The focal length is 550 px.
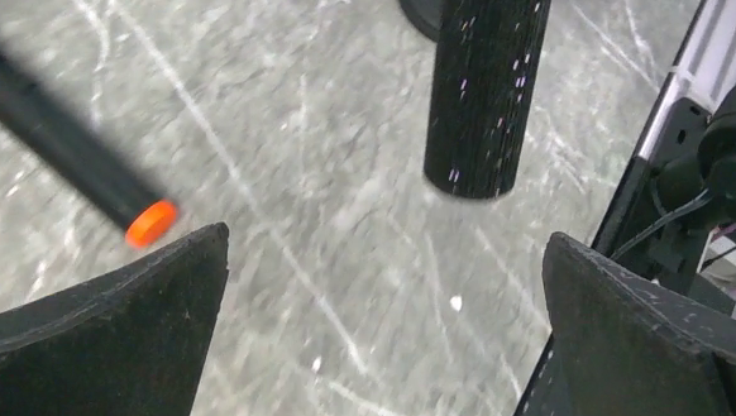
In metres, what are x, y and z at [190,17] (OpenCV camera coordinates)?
(-0.138, -0.149, 0.426)

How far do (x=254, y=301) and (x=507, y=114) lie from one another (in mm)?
238

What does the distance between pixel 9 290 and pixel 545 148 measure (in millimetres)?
393

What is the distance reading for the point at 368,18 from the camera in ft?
1.49

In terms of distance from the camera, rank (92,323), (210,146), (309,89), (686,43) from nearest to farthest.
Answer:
1. (92,323)
2. (210,146)
3. (309,89)
4. (686,43)

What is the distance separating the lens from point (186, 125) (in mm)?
400

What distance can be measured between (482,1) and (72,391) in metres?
0.16

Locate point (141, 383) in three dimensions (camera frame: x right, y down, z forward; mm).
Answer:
(-42, 32, 106)

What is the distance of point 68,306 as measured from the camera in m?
0.09

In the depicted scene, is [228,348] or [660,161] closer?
[228,348]

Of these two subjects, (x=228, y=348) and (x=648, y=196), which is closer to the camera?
(x=228, y=348)

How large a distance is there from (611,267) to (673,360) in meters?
0.04

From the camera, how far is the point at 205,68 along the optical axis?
1.364ft

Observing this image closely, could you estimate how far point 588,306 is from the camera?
4.34 inches

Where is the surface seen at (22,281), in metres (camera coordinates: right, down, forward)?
(-0.213, 0.045, 0.354)

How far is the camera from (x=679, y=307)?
0.09 meters

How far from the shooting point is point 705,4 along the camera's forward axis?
0.53 m

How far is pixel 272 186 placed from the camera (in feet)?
1.31

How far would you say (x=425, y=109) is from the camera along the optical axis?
437 millimetres

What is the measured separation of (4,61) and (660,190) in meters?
0.48

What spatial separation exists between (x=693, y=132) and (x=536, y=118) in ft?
0.49

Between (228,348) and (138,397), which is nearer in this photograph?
(138,397)

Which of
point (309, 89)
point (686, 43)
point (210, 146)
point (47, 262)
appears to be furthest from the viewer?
point (686, 43)
